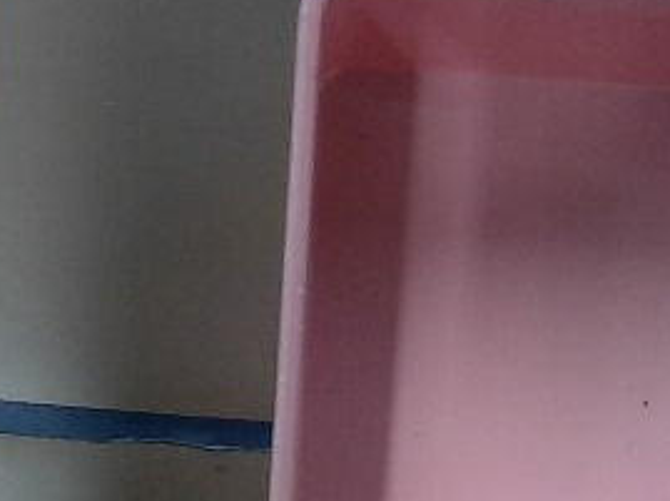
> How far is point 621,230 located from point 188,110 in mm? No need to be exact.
About 134 millimeters apart.
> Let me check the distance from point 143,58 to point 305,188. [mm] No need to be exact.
~118 millimeters
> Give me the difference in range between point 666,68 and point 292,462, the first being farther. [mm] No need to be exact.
74 millimeters.
